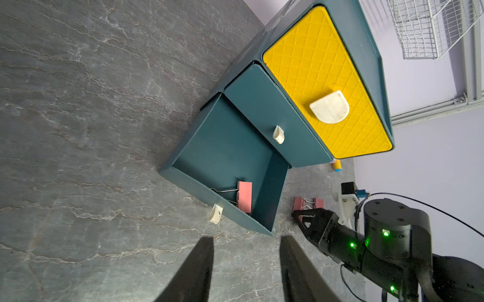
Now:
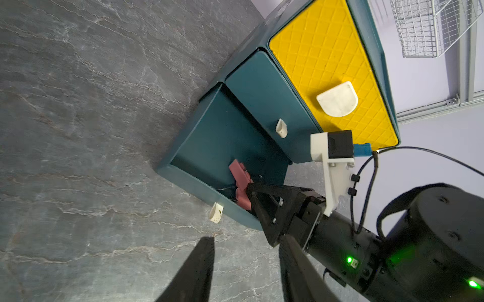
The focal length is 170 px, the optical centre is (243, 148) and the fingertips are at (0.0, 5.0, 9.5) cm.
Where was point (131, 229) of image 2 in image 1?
[137, 232]
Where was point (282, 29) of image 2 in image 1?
[274, 44]
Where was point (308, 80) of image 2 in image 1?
[301, 90]
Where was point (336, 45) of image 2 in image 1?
[324, 57]
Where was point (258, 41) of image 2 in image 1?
[253, 54]
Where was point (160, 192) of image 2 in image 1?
[164, 197]
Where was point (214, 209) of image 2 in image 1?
[214, 210]
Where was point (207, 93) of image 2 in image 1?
[208, 102]
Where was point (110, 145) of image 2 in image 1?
[118, 154]
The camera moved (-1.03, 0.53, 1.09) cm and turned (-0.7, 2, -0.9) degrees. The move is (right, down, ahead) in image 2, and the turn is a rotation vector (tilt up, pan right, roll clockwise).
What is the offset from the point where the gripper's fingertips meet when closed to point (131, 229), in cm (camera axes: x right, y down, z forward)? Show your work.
Match in image 1: (137, 232)
Lens distortion: small
Without the rotation = (137, 232) rotated by (0.7, -2, 0.9) degrees = (128, 230)
Shift in x = 128 - 131 = -3 px, too small to triangulate
Estimated depth ~ 19.3 cm
Right of the camera ~ -12.8 cm
Down from the camera ~ 8.6 cm
Offset = (right, down, depth) - fingertips = (-12.8, 8.6, 19.3) - (0.0, 5.0, 9.5) = (-12.8, 3.6, 9.8) cm
If I closed now, would that point be between the fingertips? no
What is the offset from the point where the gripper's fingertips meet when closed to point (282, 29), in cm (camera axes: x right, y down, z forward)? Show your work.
Match in image 1: (274, 44)
Lens distortion: small
Without the rotation = (274, 44) rotated by (0.7, -2, 0.9) degrees = (270, 42)
Shift in y = 42 - 29 = 13 px
Pixels from centre = 42 - 148 = -106 px
Depth = (focal length * move down - pixels from centre * move ahead) / shift = (170 * 0.53 - (-106) * 1.09) / 13 = (90.1 - (-115.54)) / 13 = 205.64 / 13 = 15.8 cm
Right of the camera ~ 3.6 cm
Down from the camera ~ -10.4 cm
Offset = (right, down, depth) - fingertips = (3.6, -10.4, 15.8) - (0.0, 5.0, 9.5) = (3.6, -15.4, 6.3) cm
If I closed now, would that point be between the fingertips? no
